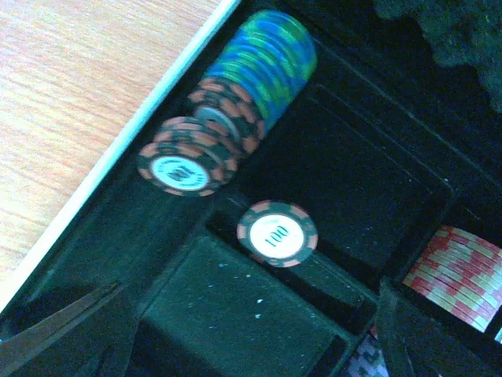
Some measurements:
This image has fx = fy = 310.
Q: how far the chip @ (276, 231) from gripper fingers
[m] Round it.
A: 0.06
